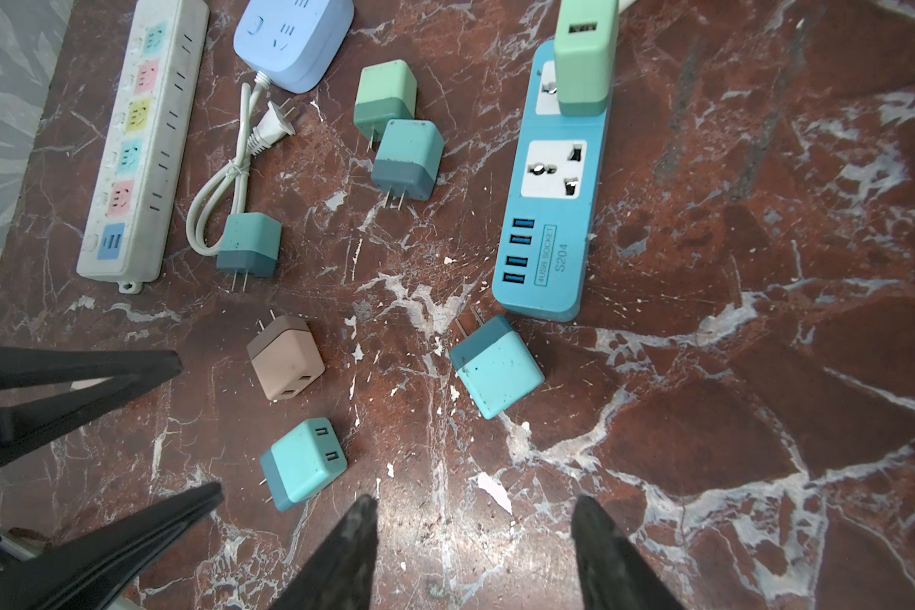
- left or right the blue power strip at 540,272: right
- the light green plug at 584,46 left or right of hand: right
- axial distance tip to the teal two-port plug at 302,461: 0.11 m
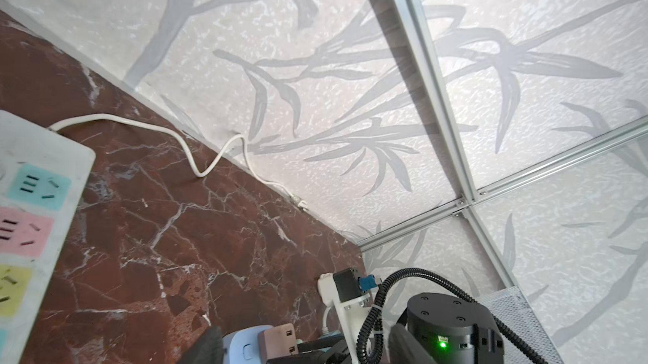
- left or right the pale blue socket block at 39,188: left
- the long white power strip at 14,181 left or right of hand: left
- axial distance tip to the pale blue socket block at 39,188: 0.15 m
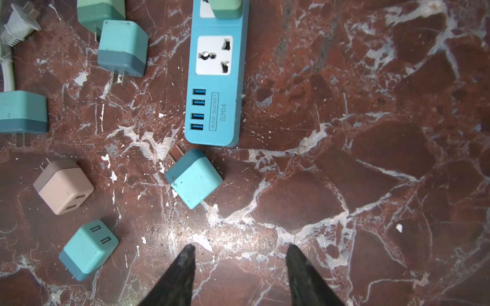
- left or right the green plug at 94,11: left
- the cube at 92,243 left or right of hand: left
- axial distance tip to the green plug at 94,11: 0.17 m
